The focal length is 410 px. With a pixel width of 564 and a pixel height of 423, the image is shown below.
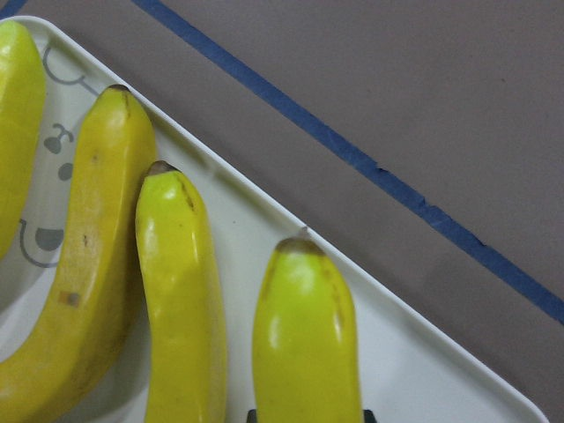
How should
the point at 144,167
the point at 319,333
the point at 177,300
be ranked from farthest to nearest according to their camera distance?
the point at 144,167, the point at 177,300, the point at 319,333

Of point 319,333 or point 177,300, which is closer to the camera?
point 319,333

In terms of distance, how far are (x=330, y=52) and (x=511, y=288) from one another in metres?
0.156

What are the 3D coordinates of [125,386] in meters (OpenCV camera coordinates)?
(-0.082, 0.091, 0.215)

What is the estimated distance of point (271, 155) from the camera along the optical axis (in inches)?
8.79

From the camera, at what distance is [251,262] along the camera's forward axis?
21.6cm

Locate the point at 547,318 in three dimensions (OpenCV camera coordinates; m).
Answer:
(0.131, 0.052, 0.201)

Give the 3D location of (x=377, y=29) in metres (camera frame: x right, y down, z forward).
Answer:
(0.053, -0.102, 0.226)

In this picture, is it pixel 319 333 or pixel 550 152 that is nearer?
pixel 319 333

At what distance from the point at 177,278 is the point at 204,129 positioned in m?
0.090

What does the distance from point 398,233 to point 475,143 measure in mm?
63

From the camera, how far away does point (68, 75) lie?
0.783 ft

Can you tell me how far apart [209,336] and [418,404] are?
0.108m

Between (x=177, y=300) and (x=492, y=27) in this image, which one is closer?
(x=177, y=300)

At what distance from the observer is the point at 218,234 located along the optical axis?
21.9 centimetres

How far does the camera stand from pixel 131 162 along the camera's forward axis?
19.6 cm

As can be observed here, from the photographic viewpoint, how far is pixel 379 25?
0.227 meters

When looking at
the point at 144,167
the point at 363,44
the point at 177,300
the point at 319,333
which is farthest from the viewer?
the point at 363,44

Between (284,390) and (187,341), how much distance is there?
0.245 ft

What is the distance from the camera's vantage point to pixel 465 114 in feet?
0.711

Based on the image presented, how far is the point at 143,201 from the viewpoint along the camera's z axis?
0.188 metres

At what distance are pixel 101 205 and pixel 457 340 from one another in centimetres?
18.4

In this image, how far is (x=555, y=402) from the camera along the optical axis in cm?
19.7
